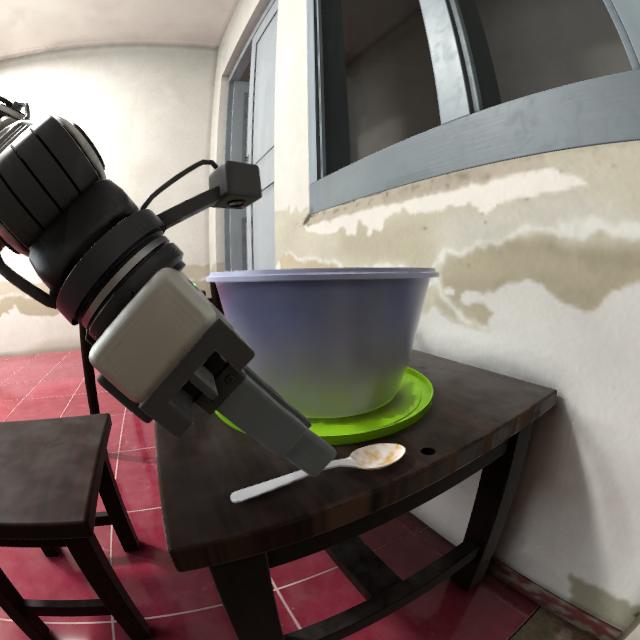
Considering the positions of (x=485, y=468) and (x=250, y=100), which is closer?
(x=485, y=468)

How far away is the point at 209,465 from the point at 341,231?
636mm

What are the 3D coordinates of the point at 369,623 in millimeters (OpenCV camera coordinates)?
(59, 363, 275)

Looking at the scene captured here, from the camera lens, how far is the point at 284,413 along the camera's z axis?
157 mm

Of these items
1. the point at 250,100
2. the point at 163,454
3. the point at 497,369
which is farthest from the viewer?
the point at 250,100

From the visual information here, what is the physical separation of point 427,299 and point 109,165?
257.4 cm

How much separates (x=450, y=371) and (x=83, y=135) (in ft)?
1.521

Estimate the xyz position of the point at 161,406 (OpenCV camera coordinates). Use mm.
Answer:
(-59, 32, 110)

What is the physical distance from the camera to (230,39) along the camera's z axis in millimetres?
1764

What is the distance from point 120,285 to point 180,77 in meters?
3.034

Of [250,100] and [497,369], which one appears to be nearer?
[497,369]

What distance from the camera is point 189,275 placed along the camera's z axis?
2423 millimetres

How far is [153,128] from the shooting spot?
209.0 cm

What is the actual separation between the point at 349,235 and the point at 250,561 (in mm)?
664

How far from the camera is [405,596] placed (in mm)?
296

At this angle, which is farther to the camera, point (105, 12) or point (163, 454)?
point (105, 12)

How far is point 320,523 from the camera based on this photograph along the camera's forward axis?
0.581 ft

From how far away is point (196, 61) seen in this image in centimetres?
211.8

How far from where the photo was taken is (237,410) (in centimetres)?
14.7

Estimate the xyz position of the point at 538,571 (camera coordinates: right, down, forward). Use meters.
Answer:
(0.336, 0.387, 0.324)

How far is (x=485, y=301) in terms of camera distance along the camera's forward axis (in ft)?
1.421

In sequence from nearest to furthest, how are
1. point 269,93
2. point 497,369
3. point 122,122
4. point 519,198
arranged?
1. point 519,198
2. point 497,369
3. point 269,93
4. point 122,122

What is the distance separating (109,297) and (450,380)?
1.267 ft
